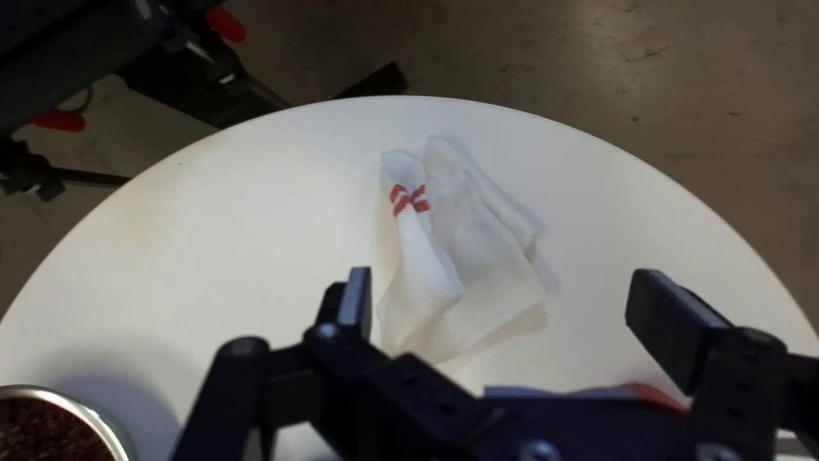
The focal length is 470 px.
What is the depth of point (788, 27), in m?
1.16
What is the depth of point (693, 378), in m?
0.13
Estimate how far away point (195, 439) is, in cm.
8.2
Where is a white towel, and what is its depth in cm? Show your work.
Pixel: (470, 280)
Edge pixels: (463, 352), (469, 156)
Span in the image = √((469 - 463)² + (352 - 156)²) = 196 px
Physical span ≈ 19.1 cm
Distance = focal length × physical span / span in the image = 470 × 19.1 / 196 = 45.8 cm
